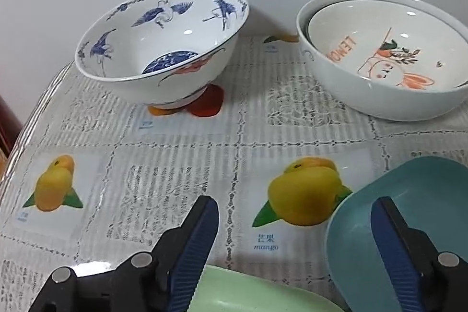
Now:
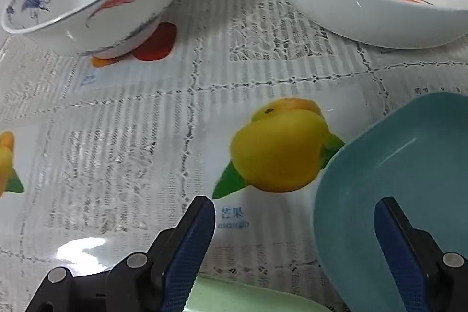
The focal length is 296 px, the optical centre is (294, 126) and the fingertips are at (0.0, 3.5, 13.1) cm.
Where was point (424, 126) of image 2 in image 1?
[417, 180]
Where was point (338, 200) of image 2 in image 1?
[347, 232]
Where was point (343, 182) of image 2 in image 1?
[350, 220]
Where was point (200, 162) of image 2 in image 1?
[243, 200]
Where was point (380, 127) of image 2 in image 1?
[380, 180]
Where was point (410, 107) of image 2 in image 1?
[406, 166]
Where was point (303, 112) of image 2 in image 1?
[323, 168]
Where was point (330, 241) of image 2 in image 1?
[339, 261]
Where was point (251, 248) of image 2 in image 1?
[278, 265]
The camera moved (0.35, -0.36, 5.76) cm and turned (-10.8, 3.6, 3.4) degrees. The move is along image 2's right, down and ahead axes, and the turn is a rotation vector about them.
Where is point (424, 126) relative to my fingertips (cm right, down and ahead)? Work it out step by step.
Same point in image 1: (417, 180)
Lens distortion: large, but it mostly cancels out here
Without the rotation = (417, 180) rotated by (10.8, -3.6, -3.4) degrees = (395, 116)
Shift in x = 395 - 424 = -29 px
Pixels from centre = 395 - 294 = 101 px
Depth = (focal length × move right - pixels from centre × move ahead) / shift = (296 × 0.35 - 101 × 5.76) / (-29) = (103.6 - 581.76) / (-29) = -478.16 / (-29) = 16.5 cm
Right of the camera ≈ 7.7 cm
Down from the camera ≈ 0.0 cm
From the fingertips = (right, down, depth) - fingertips = (7.7, 0.0, 16.5) - (0.0, 3.5, 13.1) = (7.7, -3.5, 3.4) cm
Between the fingers? no
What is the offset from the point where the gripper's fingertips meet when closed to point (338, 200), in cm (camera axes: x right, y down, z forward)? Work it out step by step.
Same point in image 1: (347, 232)
Lens distortion: too large to triangulate
Depth by eye ≈ 13.9 cm
Right of the camera = (x - centre x) × depth / focal length = (338 - 294) × 13.9 / 296 = 2.1 cm
Down from the camera = (y - centre y) × depth / focal length = (200 - 126) × 13.9 / 296 = 3.5 cm
From the fingertips = (right, down, depth) - fingertips = (2.1, 3.5, 13.9) - (0.0, 3.5, 13.1) = (2.1, 0.0, 0.8) cm
Between the fingers? maybe
